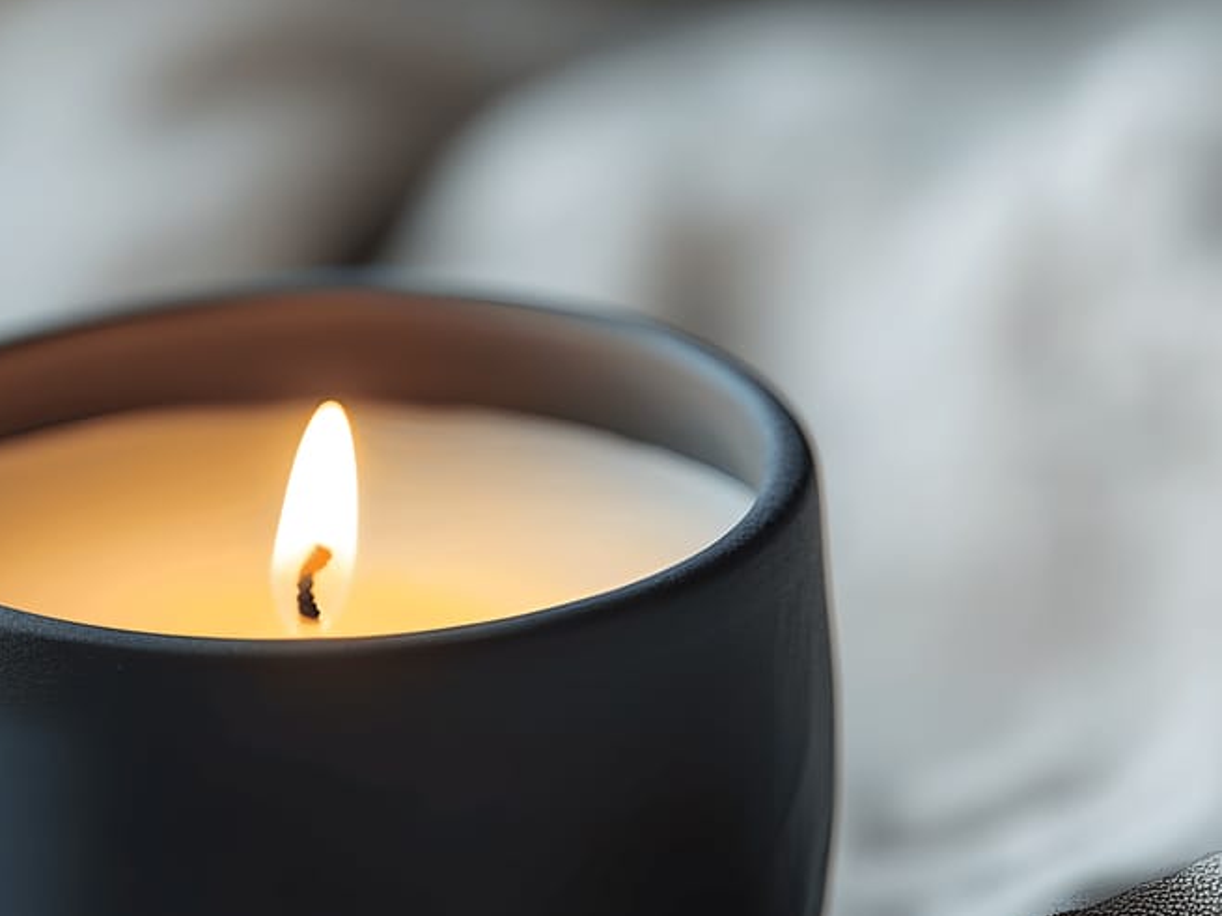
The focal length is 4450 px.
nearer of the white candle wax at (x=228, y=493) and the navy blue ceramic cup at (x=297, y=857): the navy blue ceramic cup
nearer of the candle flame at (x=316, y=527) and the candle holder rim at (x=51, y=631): the candle holder rim
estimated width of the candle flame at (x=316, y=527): 7 mm
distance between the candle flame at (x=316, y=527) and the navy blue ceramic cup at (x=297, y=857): 65 mm
